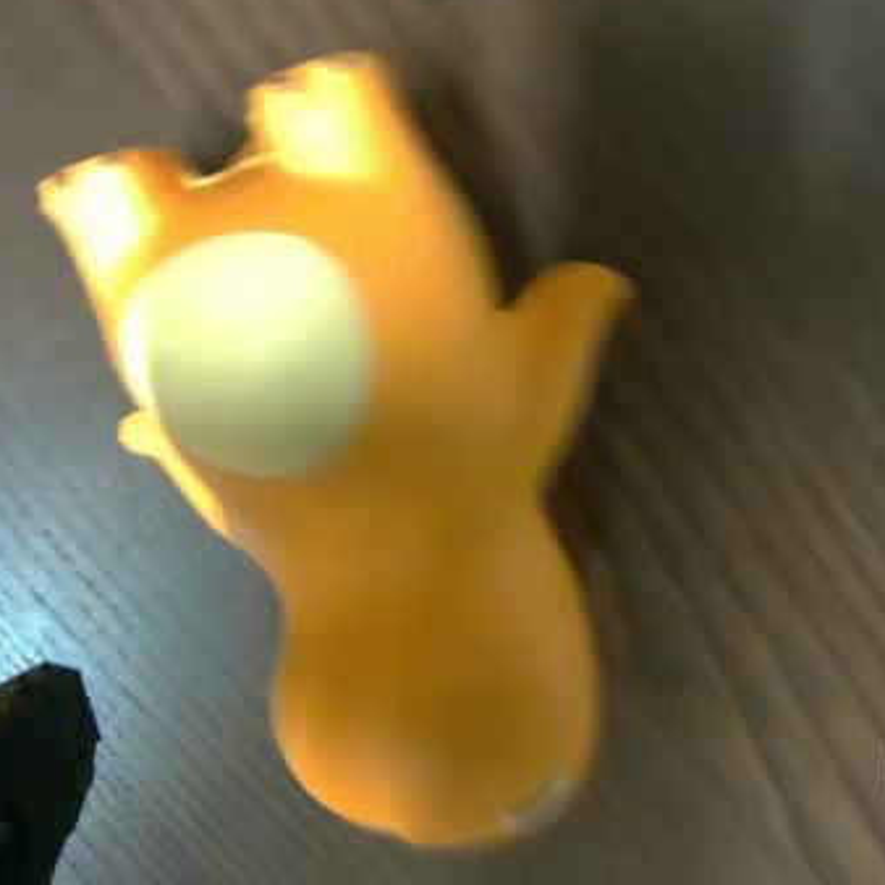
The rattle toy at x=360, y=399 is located 2.3 inches from the end effector's fingertips.
